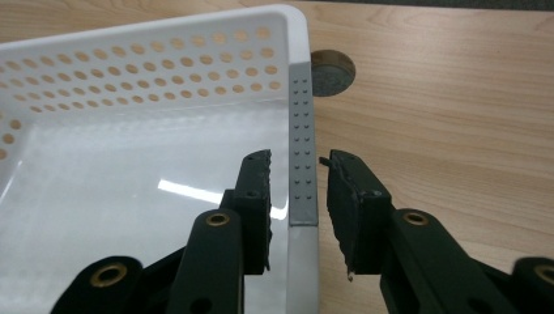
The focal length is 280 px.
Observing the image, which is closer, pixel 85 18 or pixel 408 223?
pixel 408 223

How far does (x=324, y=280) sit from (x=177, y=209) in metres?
0.108

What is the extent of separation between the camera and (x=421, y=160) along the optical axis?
18.3cm

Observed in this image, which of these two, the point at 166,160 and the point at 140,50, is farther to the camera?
the point at 166,160

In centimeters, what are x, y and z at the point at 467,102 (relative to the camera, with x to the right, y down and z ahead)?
(13.3, -3.8, 19.5)

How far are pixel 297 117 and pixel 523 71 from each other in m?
0.194

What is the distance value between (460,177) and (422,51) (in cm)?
10.6

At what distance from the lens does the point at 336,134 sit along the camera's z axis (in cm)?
20.2

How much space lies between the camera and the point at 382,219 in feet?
0.244

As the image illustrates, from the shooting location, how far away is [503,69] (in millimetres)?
201

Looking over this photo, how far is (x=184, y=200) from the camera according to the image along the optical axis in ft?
0.654

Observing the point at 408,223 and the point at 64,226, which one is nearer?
the point at 408,223

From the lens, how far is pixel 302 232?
86mm

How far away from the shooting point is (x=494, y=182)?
0.169 metres

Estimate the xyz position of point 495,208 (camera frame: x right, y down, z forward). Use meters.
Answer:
(0.128, 0.029, 0.163)

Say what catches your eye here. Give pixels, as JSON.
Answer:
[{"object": "round grey cable-hole cap", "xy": [333, 72]}]

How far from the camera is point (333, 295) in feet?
0.519

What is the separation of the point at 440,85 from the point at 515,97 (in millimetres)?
46
